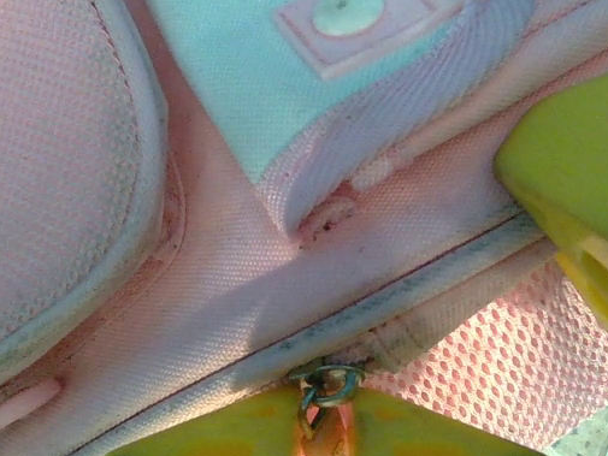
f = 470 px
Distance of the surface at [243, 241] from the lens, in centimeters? About 10.0 centimeters
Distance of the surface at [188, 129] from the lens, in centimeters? About 10.5 centimeters
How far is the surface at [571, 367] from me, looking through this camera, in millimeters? About 106 millimeters
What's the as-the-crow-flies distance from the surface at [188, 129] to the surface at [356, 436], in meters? About 0.072 meters
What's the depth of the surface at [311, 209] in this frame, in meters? About 0.087 meters
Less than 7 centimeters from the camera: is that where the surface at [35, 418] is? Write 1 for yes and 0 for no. 0
